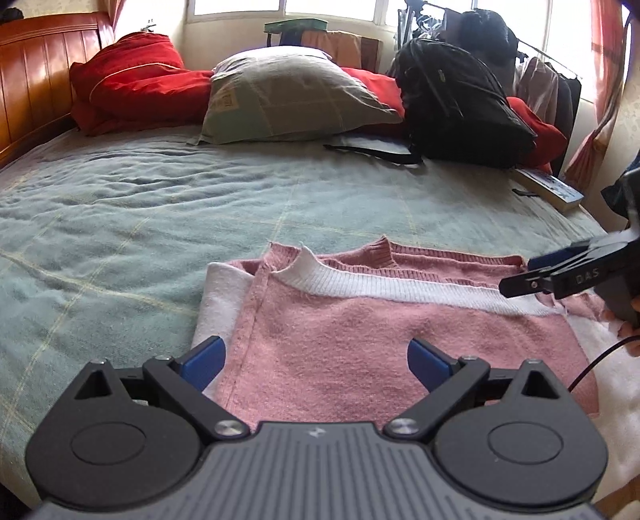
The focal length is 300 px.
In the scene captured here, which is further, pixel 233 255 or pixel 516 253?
pixel 516 253

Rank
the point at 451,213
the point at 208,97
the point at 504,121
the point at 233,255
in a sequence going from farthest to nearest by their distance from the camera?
the point at 208,97 > the point at 504,121 > the point at 451,213 > the point at 233,255

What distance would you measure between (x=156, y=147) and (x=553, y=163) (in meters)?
2.31

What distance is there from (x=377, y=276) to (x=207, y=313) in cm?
14.8

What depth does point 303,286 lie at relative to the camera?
0.779 ft

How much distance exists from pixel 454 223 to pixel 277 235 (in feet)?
0.81

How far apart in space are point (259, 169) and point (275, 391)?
39.5 centimetres

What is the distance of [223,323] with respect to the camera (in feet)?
0.66

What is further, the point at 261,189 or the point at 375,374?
the point at 261,189

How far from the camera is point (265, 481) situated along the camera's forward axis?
0.04 m

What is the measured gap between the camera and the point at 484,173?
606 mm

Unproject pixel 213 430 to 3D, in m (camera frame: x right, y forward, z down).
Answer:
(-0.024, 0.060, 0.037)

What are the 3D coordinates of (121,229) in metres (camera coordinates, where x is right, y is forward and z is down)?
(-0.232, 0.298, -0.049)

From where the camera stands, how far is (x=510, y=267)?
303 mm

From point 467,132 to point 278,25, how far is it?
64.84 inches

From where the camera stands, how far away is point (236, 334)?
0.19 metres

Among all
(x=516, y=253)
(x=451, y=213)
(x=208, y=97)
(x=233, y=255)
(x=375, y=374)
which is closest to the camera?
(x=375, y=374)

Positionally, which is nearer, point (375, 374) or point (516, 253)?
point (375, 374)

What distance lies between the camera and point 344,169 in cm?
50.5

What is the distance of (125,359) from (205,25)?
268.0 cm

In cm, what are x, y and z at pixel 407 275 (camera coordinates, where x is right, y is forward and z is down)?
(8.5, 27.1, 0.4)

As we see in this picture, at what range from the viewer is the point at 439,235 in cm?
35.4

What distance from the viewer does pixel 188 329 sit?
21.0 centimetres
